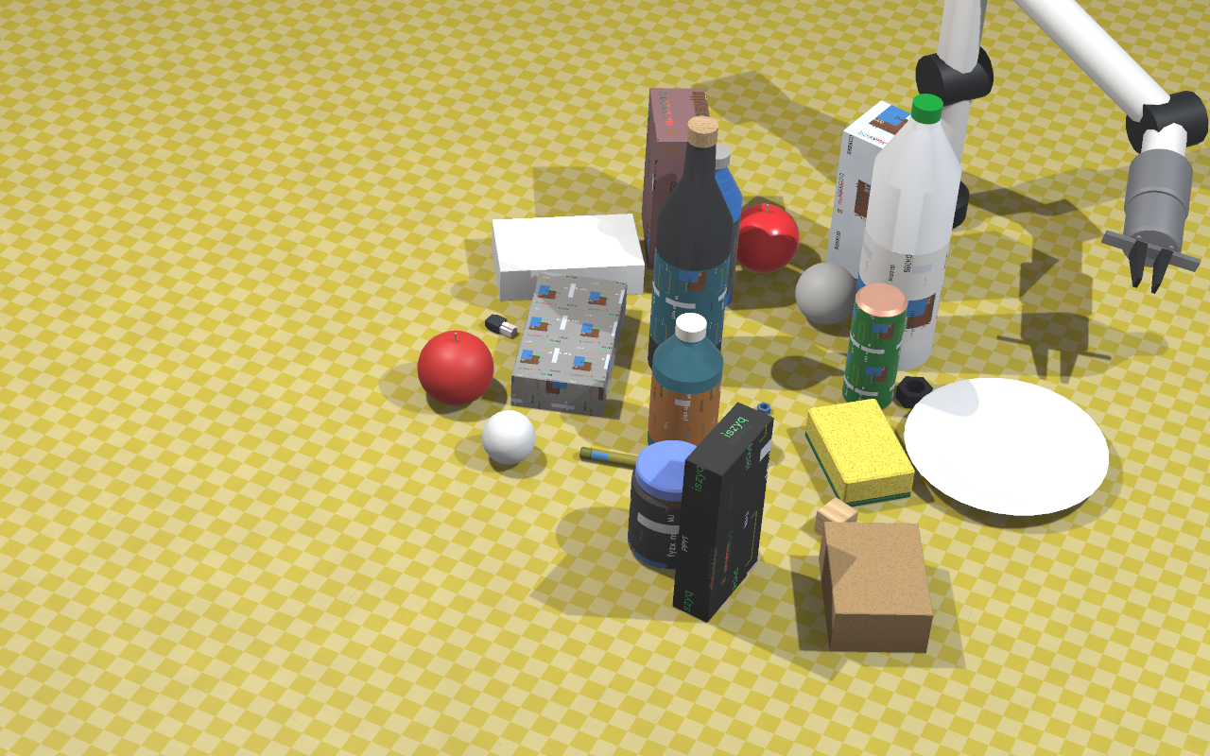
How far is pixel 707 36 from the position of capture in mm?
3032

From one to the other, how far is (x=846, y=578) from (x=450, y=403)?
0.466 metres

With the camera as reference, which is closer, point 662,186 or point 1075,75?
point 662,186

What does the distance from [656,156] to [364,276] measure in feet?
1.139

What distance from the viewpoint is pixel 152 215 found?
2704 millimetres

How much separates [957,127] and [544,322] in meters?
0.520

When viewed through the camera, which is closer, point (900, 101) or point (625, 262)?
point (625, 262)

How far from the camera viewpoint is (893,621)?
2219 millimetres

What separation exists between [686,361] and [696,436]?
0.090 m

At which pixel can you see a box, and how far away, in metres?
(874, 587), 2.238 metres

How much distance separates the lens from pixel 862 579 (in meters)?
2.245

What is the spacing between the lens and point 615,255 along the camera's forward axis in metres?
2.617

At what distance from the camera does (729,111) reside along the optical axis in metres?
2.907

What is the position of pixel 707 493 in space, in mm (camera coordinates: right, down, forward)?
(92, 104, 2166)

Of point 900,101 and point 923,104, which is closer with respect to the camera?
point 923,104

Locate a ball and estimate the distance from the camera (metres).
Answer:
(509,437), 2.383 metres

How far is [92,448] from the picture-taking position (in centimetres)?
241.2

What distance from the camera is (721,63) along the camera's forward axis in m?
2.986

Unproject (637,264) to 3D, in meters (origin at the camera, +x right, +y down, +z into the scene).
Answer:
(0.035, -0.123, 2.607)
